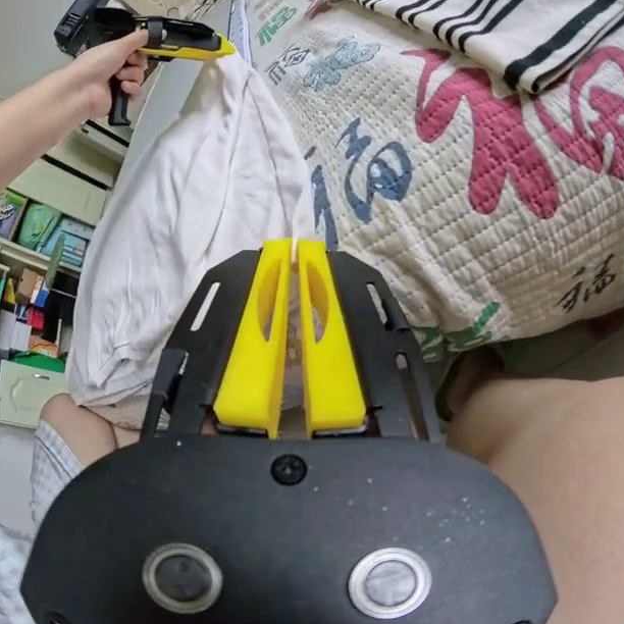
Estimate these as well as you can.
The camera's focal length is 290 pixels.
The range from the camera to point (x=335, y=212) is 203 millimeters.
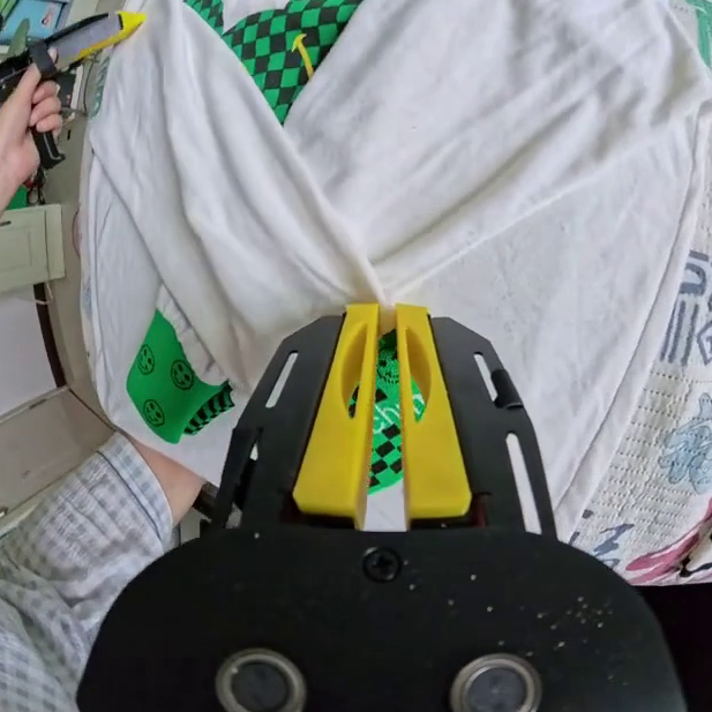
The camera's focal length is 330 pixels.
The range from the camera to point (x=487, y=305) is 184 millimeters.
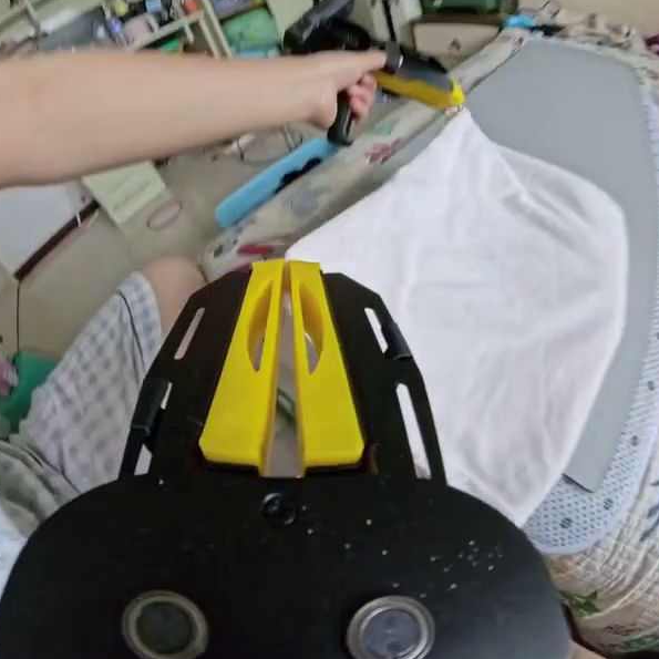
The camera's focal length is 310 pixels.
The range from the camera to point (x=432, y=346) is 314 millimeters.
